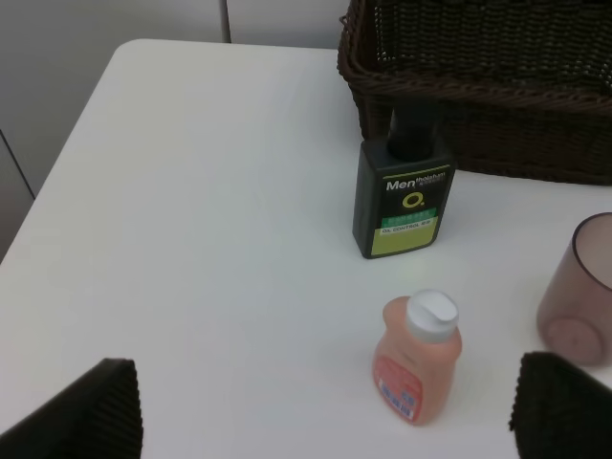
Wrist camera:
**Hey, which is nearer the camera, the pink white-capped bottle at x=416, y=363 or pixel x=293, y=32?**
pink white-capped bottle at x=416, y=363

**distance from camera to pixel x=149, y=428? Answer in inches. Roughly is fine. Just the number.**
17

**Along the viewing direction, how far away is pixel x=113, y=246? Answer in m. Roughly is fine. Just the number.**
0.54

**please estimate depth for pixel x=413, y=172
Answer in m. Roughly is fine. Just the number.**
0.45

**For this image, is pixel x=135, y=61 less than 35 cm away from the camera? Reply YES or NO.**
NO.

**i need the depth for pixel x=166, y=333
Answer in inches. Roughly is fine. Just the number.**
19

